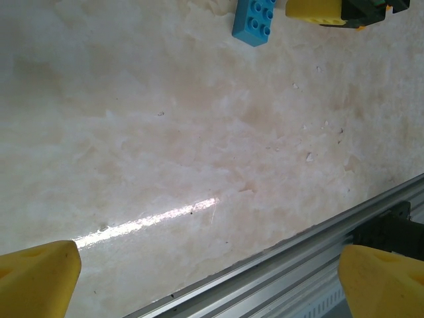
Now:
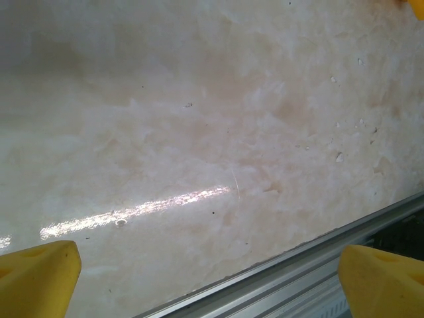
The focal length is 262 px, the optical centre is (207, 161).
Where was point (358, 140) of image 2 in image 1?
[325, 140]
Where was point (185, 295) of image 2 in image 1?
[169, 295]
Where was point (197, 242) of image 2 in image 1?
[178, 242]
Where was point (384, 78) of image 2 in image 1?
[344, 83]
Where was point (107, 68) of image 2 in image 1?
[83, 83]
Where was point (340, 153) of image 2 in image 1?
[309, 153]
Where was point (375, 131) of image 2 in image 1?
[341, 132]
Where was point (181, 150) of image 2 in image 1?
[156, 155]
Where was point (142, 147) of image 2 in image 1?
[119, 153]
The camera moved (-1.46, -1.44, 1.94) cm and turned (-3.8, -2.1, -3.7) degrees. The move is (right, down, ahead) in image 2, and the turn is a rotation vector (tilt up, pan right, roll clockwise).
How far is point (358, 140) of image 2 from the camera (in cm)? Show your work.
Same point in image 1: (325, 140)
Lens distortion: small
With the camera's turn undone = (325, 140) rotated by (3.8, 2.1, 3.7) degrees = (339, 130)
Parallax in x = 339 - 358 = -19 px
Pixels from centre = 339 - 207 = 132 px
Depth = (focal length * move right - pixels from centre * move ahead) / parallax = (262 * (-1.46) - 132 * 1.94) / (-19) = (-382.52 - 256.08) / (-19) = -638.6 / (-19) = 33.6 cm
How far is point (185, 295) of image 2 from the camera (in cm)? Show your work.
Same point in image 1: (169, 295)
Lens distortion: small
With the camera's turn undone = (169, 295) rotated by (3.8, 2.1, 3.7) degrees = (172, 271)
Parallax in y = 271 - 295 = -24 px
Pixels from centre = 271 - 161 = 110 px
Depth = (focal length * move down - pixels from centre * move ahead) / parallax = (262 * (-1.44) - 110 * 1.94) / (-24) = (-377.28 - 213.4) / (-24) = -590.68 / (-24) = 24.6 cm
